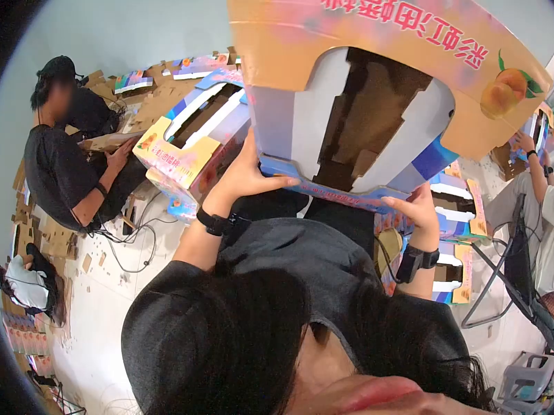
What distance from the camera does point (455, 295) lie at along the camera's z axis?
541mm

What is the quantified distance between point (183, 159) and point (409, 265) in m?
0.508

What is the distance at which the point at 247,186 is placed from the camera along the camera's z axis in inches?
13.99

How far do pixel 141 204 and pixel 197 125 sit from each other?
0.716 m

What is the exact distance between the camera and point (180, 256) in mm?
352

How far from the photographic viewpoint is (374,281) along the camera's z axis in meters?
0.406

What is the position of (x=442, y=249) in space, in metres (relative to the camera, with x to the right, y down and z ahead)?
(0.629, 0.166, 0.620)

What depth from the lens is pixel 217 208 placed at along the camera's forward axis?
1.161 feet

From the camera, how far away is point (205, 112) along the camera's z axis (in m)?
0.605

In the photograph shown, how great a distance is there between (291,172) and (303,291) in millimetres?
180

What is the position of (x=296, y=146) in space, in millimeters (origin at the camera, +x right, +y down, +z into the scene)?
(25, -79, 269)

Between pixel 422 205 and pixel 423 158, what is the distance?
0.431 ft

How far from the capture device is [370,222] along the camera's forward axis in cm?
46.2

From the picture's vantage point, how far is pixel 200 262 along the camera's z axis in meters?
0.353

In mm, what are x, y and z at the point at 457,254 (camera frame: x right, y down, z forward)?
(710, 193, 600)

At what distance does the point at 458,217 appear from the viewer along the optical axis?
555mm

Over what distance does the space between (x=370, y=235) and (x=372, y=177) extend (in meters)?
0.228
